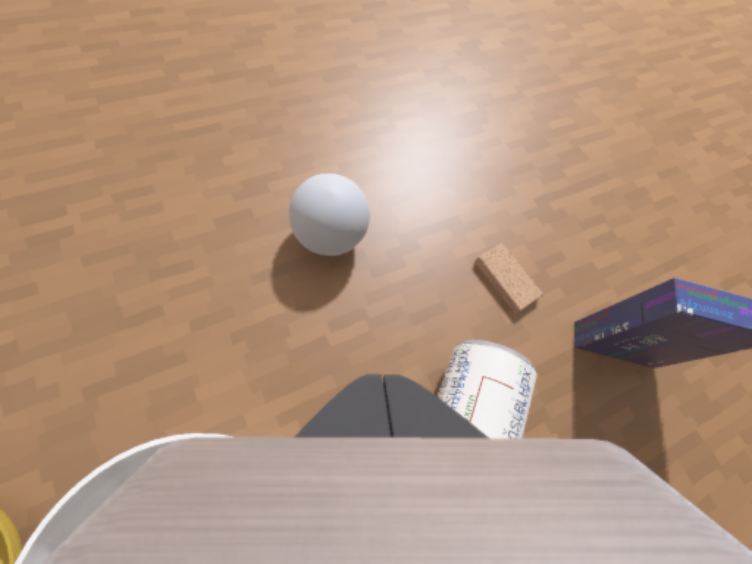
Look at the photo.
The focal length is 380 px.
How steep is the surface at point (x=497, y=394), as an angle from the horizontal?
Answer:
approx. 6 deg
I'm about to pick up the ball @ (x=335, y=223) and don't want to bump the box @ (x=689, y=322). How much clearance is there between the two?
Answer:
approx. 17 cm
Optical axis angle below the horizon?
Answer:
approx. 66 deg
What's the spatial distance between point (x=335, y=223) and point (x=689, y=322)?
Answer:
approx. 21 cm
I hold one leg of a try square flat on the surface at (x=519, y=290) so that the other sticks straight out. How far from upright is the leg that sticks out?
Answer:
approx. 0 deg
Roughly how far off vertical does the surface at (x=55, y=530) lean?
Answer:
approx. 1 deg
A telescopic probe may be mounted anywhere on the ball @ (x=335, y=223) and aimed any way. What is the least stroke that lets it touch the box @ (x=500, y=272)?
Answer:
approx. 9 cm
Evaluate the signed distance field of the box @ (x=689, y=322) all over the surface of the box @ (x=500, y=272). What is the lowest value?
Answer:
approx. 3 cm
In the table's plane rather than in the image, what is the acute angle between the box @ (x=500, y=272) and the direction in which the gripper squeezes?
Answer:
approx. 56 deg
